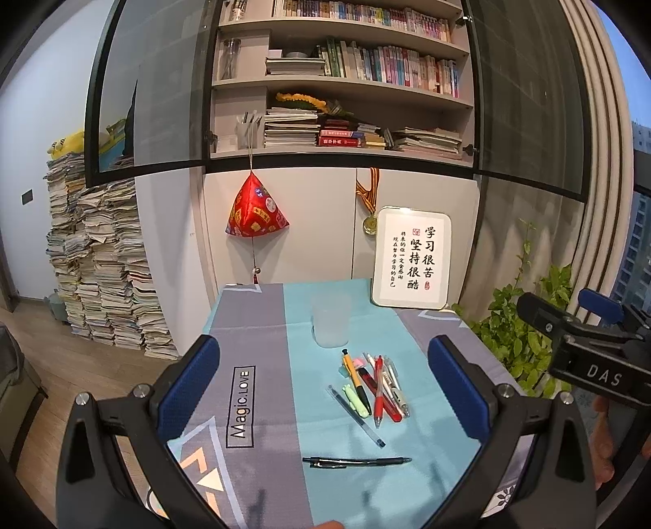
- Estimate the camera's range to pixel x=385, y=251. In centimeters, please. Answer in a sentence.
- Looking through the camera, pixel x=385, y=251 is about 58.7 centimeters away.
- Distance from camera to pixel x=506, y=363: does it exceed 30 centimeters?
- yep
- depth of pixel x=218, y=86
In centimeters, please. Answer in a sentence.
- From where the picture was taken, pixel x=218, y=86 is about 63.2 centimeters away.
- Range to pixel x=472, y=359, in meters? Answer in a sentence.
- Along the camera's viewing axis, pixel x=472, y=359 is 0.404 meters out.
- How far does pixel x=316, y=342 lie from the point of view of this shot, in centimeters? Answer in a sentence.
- Looking through the camera, pixel x=316, y=342 is about 46.9 centimeters away.
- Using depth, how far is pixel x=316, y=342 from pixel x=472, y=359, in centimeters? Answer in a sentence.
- In the real scene, pixel x=316, y=342 and pixel x=472, y=359 are separated by 31.4 centimeters, point to point.
